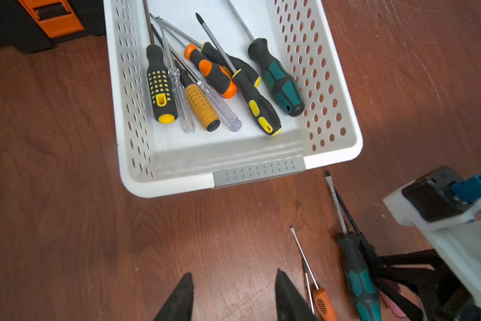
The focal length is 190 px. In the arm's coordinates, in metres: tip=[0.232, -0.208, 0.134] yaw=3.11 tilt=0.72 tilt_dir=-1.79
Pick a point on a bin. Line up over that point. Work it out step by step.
Bin: at (175, 188)
Where the gripper would land: (216, 245)
Offset right in the picture ≈ -0.038 m
Offset up in the picture ≈ 0.049 m
Picture right, in the arm's axes = (cos(yaw), sin(yaw)) = (cos(3.11), sin(3.11)) = (-1.000, 0.032)
Picture up, in the arm's axes = (-sin(yaw), cos(yaw)) = (-0.032, -1.000)
Move = offset right × picture right + offset up × picture up = -0.038 × (-1.000, 0.032) + 0.049 × (-0.032, -1.000) = (0.036, -0.050) m
Goal = tip + move = (0.232, -0.208) + (0.036, -0.050) = (0.268, -0.258) m
Distance to move = √(0.036² + (-0.050)²) = 0.062 m
Already lined up (within 0.02 m)? 0.062 ≥ 0.02, so no
